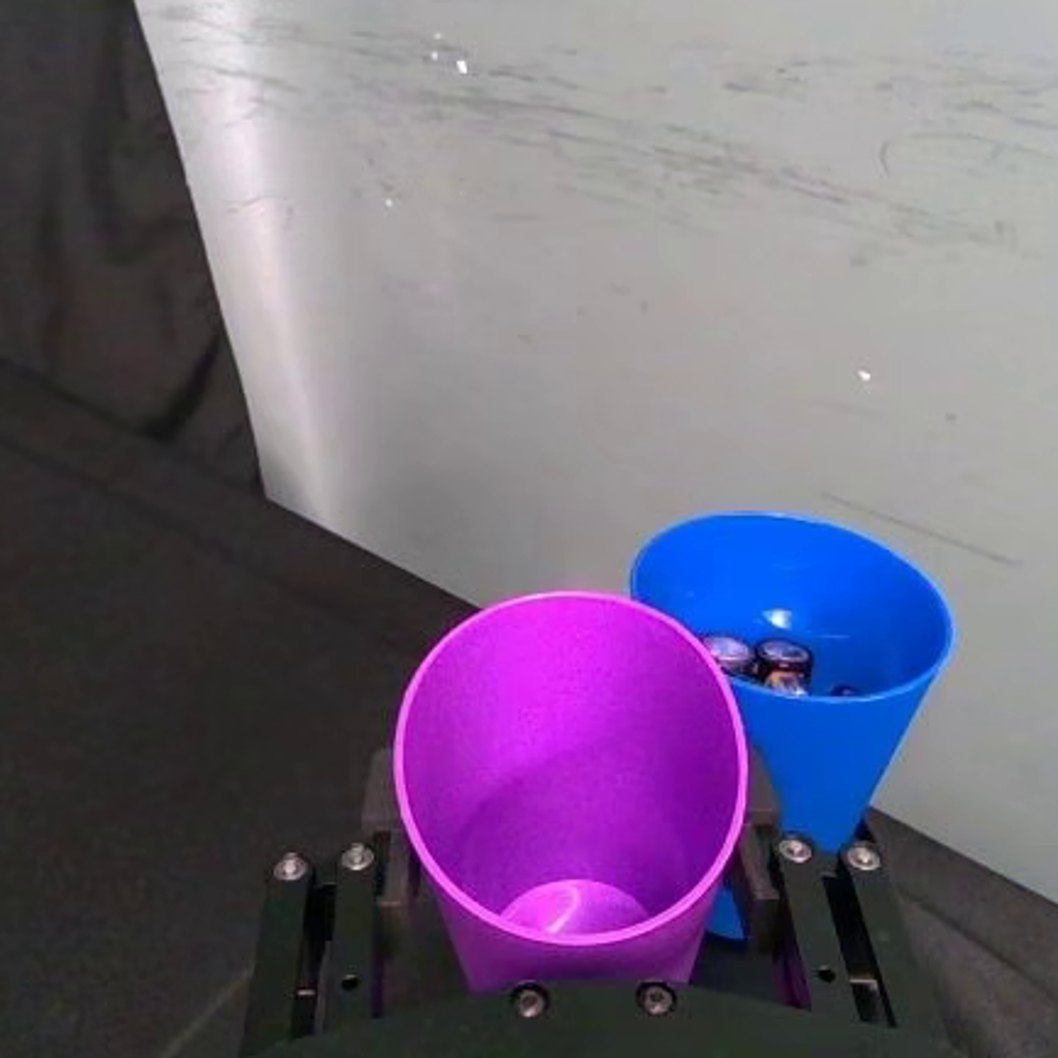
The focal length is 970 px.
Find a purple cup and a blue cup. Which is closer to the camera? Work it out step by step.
Purple cup: at (572, 758), depth ≈ 17.5 cm
Blue cup: at (751, 575), depth ≈ 22.9 cm
Comparison: 17.5 < 22.9
Closer: purple cup
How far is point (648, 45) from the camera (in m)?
0.578
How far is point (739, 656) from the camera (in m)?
0.223
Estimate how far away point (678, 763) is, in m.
0.166
